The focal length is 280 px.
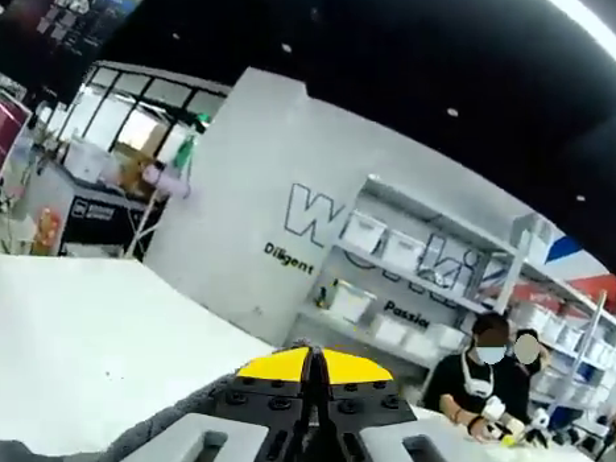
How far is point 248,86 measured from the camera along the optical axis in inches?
108.83

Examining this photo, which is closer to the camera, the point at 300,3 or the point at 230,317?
the point at 300,3

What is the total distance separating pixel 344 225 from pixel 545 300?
8.719 ft

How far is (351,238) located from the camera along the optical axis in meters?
2.060

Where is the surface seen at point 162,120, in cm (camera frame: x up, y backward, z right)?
(166.8, -363.0, -221.7)

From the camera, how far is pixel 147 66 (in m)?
3.808

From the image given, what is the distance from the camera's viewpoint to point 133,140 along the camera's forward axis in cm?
366.0

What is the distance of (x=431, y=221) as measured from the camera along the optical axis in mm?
2421

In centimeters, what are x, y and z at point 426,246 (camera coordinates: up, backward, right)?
(-15.5, -259.7, 117.1)

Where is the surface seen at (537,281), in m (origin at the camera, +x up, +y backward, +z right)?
(-0.568, -2.244, 2.475)

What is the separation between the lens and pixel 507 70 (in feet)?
4.507

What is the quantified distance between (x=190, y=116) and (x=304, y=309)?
3201mm

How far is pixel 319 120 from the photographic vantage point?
2.787 metres

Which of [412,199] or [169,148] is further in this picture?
[169,148]

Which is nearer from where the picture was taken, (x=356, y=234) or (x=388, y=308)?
(x=356, y=234)

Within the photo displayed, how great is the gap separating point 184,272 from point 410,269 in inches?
85.97

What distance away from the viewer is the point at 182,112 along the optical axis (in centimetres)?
360.5

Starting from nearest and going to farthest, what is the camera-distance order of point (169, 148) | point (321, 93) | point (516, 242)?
point (516, 242) → point (321, 93) → point (169, 148)

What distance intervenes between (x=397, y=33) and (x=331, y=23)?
558mm

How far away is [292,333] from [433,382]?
1.641 metres

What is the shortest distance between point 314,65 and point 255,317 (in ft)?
8.427

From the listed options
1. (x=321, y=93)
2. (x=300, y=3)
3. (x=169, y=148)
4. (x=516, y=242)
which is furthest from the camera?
(x=169, y=148)

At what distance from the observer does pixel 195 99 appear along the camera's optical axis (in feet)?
11.843
